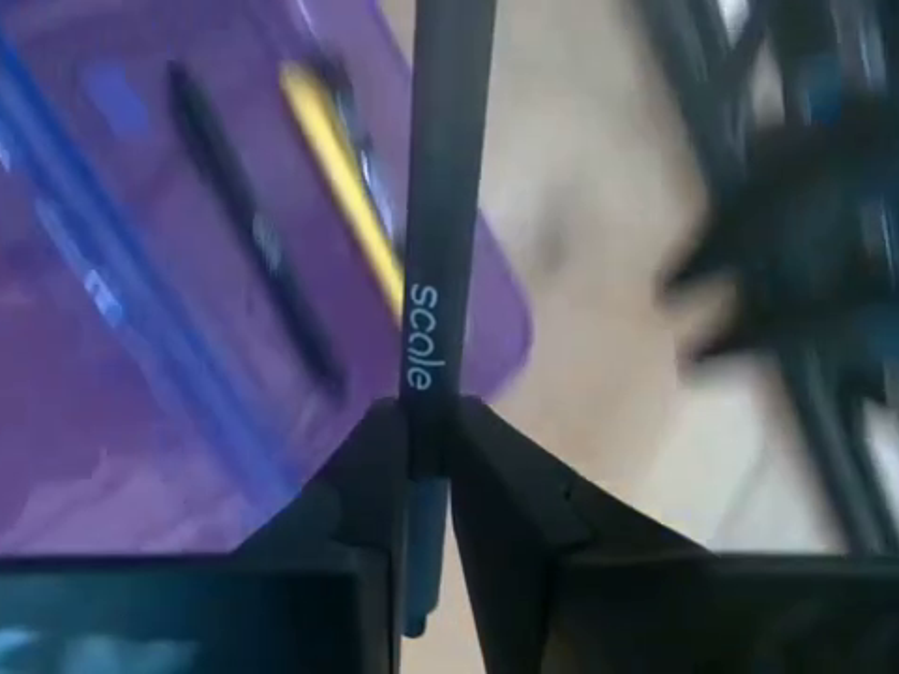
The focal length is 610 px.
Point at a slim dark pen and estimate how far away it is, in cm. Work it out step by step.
Position in the image: (201, 131)
Edge pixels: (168, 65), (332, 392)
Size in pixels = √((332 - 168)² + (392 - 65)²) = 366 px
Actual size ≈ 13.0 cm
Distance from the camera = focal length × actual size / size in pixels = 610 × 13.0 / 366 = 21.7 cm
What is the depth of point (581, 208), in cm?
35.4
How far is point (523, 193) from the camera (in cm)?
32.7
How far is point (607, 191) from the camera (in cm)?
37.1
